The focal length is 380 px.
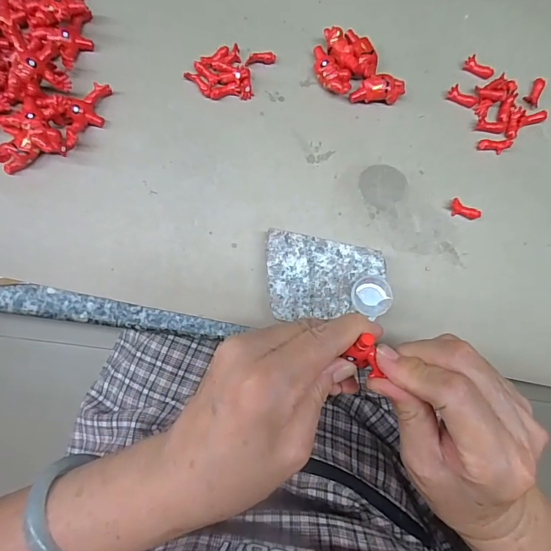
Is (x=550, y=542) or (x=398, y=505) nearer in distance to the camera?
(x=550, y=542)

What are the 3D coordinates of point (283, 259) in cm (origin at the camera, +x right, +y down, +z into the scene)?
(0.6, -1.1, 26.1)

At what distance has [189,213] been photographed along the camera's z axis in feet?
0.91

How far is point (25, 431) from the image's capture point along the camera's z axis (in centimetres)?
122.6

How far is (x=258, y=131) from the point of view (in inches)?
11.30

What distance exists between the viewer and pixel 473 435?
170 millimetres

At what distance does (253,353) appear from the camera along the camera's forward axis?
177 mm

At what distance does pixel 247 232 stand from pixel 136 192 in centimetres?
8.4

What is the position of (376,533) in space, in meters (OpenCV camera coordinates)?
(0.062, 0.159, 0.237)

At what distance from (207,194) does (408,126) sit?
16.0 cm

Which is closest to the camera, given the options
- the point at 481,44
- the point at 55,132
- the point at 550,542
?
the point at 550,542

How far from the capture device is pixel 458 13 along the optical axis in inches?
11.91

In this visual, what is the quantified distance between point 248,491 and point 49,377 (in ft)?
4.33

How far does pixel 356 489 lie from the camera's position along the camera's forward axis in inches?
11.45

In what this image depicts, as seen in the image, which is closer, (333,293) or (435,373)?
(435,373)

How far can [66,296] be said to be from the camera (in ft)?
0.92

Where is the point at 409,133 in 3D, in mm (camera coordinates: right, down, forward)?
(101, -107, 290)

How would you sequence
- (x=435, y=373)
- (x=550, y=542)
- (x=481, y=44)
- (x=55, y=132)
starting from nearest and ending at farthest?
(x=435, y=373)
(x=550, y=542)
(x=55, y=132)
(x=481, y=44)

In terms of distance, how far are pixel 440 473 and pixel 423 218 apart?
6.68 inches

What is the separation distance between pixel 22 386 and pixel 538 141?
143.0cm

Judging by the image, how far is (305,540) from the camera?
22.7cm

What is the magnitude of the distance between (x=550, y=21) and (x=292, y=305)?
310mm

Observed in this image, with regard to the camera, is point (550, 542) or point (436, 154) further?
point (436, 154)
